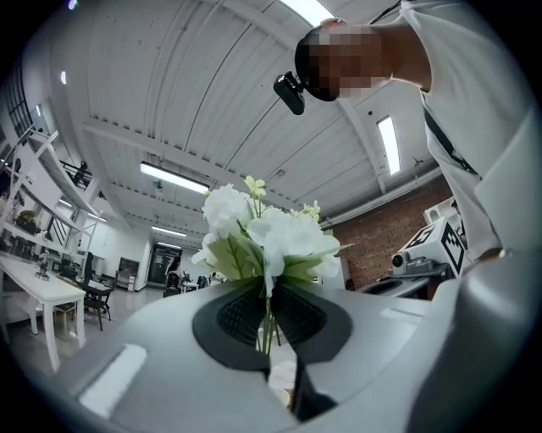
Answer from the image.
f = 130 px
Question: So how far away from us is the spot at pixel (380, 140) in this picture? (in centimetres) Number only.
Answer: 156.4

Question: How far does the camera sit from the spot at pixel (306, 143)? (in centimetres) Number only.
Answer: 179.2

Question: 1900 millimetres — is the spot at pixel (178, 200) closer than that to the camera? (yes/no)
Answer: No

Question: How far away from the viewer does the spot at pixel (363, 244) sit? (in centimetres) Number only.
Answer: 290.6

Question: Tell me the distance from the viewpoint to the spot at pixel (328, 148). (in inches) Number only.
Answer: 73.0

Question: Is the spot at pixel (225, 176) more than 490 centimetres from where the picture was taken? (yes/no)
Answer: No

